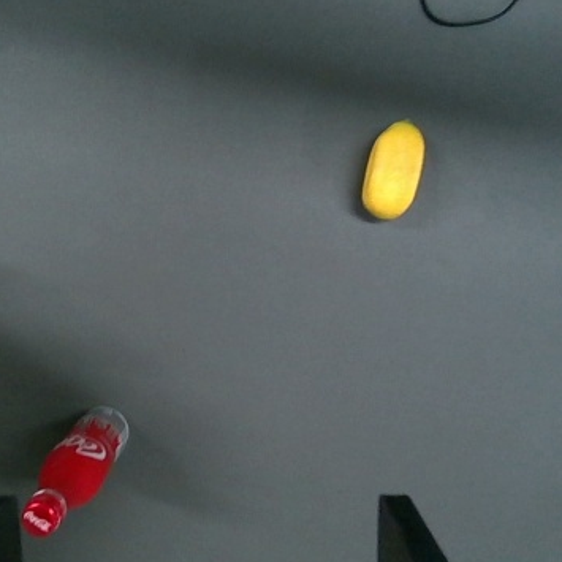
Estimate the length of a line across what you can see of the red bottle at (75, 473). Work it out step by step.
Real span ≈ 4.9 cm
Opposite edges: (49, 456), (98, 488)
Span in pixels = √((98 - 49)² + (488 - 456)²) = 59 px
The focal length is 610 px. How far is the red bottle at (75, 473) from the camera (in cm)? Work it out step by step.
Distance = focal length × real span / span in pixels = 610 × 4.9 / 59 = 50.7 cm
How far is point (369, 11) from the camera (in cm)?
56.8
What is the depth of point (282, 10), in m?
0.569
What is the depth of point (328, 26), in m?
0.570
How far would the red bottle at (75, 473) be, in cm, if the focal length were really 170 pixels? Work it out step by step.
Distance = focal length × real span / span in pixels = 170 × 4.9 / 59 = 14.1 cm
